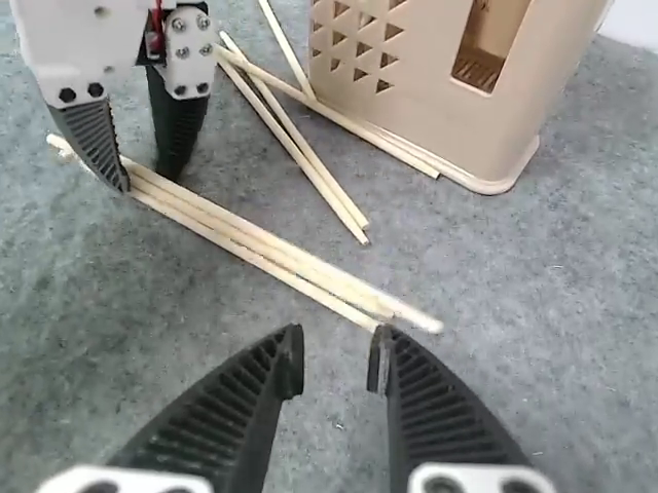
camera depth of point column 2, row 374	18.4 cm
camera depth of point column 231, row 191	24.7 cm
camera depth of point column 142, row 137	26.4 cm
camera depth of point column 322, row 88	28.6 cm
